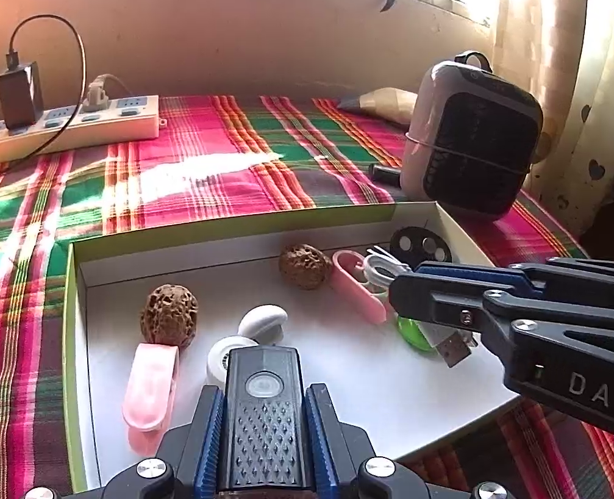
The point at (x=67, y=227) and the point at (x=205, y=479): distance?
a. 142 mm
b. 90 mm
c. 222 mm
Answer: c. 222 mm
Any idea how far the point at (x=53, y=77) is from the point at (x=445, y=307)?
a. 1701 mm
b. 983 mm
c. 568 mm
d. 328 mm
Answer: c. 568 mm
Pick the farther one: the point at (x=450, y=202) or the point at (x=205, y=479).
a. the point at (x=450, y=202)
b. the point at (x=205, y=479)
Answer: a. the point at (x=450, y=202)
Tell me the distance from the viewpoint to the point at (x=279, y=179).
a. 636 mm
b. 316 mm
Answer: b. 316 mm
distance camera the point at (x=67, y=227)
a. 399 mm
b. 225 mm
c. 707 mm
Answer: b. 225 mm
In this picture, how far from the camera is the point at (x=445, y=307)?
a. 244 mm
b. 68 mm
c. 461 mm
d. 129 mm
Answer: d. 129 mm
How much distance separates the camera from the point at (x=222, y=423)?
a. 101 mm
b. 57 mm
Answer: a. 101 mm
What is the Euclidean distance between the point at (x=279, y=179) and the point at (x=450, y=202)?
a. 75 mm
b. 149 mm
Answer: b. 149 mm
